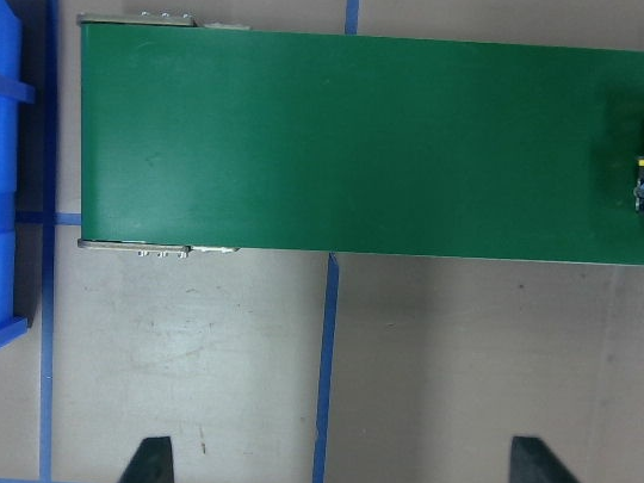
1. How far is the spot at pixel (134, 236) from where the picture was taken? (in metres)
0.388
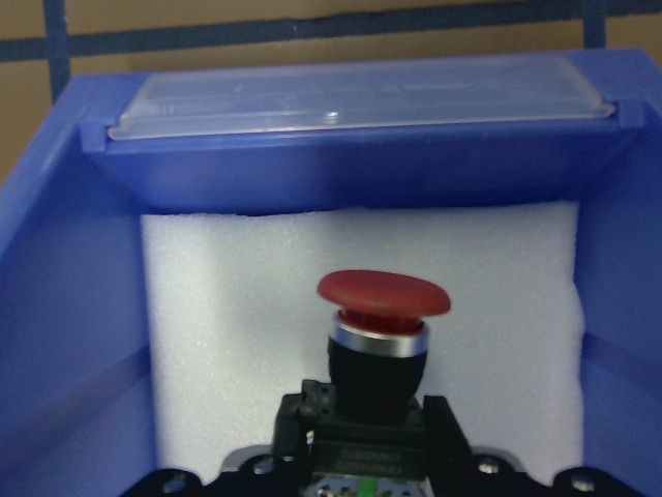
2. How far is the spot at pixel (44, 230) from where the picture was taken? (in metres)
0.134
